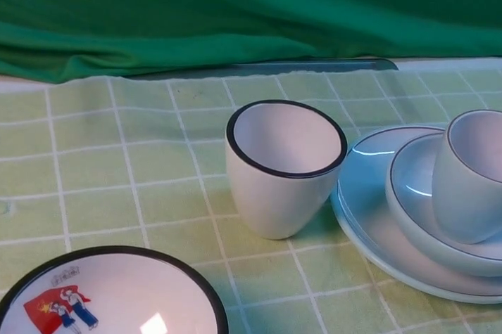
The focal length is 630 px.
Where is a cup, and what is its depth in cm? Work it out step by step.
Location: (286, 144)
Edges: (286, 100), (286, 238)
Size in pixels = 238 − 100 = 138 px
Physical size ≈ 9.3 cm
Distance from the camera = focal length × physical size ÷ size in pixels = 630 × 9.3 ÷ 138 = 42.5 cm
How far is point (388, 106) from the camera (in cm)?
58.1
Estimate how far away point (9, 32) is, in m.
0.51
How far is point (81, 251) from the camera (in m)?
0.35
